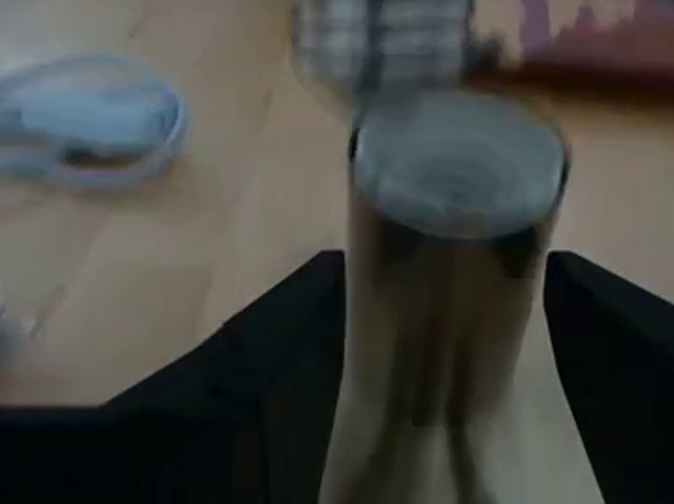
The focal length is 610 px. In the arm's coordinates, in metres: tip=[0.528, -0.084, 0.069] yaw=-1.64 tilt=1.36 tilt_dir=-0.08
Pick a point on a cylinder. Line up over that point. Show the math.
Cylinder: pixel (458, 230)
Spot straight below the gripper: (442, 277)
Error right in the picture ≈ 0.000 m
Error up in the picture ≈ -0.007 m, ignoring height (the point only appears above the landing spot because of the viewpoint)
Picture right, in the arm's axes = (cos(yaw), sin(yaw)) = (cos(-1.64), sin(-1.64)) = (-0.069, -0.998)
Picture up, in the arm's axes = (-sin(yaw), cos(yaw)) = (0.998, -0.069)
Move = error right · picture right + error up · picture up = 0.000 · (-0.069, -0.998) + (-0.007) · (0.998, -0.069) = (-0.007, 0.000) m
Goal = tip + move = (0.528, -0.084) + (-0.007, 0.000) = (0.521, -0.084) m
Length of the move = √((-0.007)² + 0.000²) = 0.007 m
Lined up to begin with (within 0.02 m)? 0.007 < 0.02, so yes
